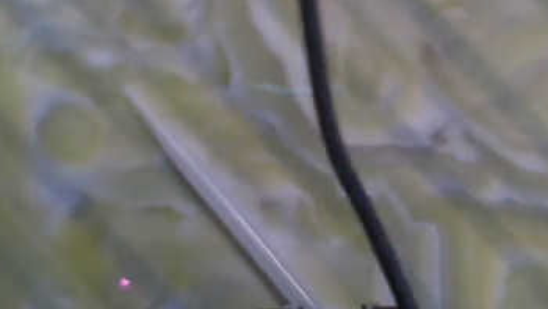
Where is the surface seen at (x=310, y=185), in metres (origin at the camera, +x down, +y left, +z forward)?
(0.013, -0.015, 0.290)

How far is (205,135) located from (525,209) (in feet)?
0.436

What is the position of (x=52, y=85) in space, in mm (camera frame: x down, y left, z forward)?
(-29, 92, 305)

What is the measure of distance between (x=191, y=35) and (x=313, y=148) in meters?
0.068

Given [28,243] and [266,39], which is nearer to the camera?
[266,39]

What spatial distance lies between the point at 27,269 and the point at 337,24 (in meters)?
0.166

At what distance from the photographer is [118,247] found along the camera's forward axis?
307mm

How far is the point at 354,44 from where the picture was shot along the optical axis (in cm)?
28.1

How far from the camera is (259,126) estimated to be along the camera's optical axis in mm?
292

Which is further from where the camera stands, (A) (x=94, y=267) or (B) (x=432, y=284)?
(A) (x=94, y=267)

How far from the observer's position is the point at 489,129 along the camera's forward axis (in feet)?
0.902

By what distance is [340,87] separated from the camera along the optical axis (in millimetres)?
284

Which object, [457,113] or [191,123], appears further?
[191,123]

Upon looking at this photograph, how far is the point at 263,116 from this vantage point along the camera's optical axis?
29.1cm

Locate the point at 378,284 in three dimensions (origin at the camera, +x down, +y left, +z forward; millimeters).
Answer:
(53, -43, 289)

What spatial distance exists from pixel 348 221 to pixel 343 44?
7.2 centimetres

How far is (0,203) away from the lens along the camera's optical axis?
1.030 feet

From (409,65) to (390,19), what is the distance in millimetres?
20

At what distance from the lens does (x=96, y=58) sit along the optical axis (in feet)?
0.987

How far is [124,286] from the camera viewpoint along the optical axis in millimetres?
308

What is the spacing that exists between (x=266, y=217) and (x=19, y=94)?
0.116 metres
